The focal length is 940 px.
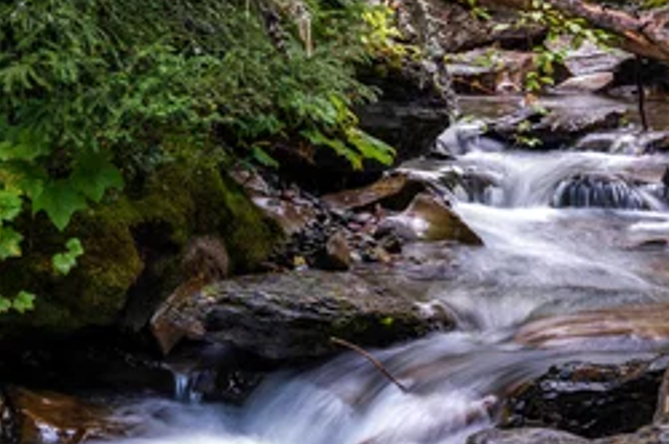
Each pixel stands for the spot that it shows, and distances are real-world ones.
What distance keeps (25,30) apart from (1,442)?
8.20 feet

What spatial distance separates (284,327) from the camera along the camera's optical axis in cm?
586

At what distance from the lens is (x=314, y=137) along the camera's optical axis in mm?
6076

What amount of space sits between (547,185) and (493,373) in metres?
5.90

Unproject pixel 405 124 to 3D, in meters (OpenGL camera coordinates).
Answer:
(0.67, 0.96, -9.33)

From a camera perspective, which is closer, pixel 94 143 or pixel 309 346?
pixel 94 143

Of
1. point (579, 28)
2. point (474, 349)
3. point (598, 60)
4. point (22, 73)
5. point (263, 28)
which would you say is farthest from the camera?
point (598, 60)

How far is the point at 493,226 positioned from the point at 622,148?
3137mm

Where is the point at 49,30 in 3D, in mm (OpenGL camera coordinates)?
(-1411, 949, -4464)

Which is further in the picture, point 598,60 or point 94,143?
point 598,60

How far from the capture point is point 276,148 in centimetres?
787

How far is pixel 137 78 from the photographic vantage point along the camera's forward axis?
15.1 ft

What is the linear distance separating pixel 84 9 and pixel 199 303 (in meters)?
2.03

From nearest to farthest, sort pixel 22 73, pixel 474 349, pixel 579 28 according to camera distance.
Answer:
pixel 22 73
pixel 474 349
pixel 579 28

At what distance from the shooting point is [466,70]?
14.4 m

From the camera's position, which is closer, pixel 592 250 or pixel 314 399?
pixel 314 399

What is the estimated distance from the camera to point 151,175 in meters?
5.89

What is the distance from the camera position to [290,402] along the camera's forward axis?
595 cm

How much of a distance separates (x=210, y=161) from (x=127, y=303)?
45.6 inches

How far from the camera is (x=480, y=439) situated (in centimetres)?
379

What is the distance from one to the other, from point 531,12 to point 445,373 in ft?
18.6

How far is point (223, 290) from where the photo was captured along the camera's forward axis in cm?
587

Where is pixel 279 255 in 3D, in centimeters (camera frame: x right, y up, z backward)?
(-41, -24, -686)
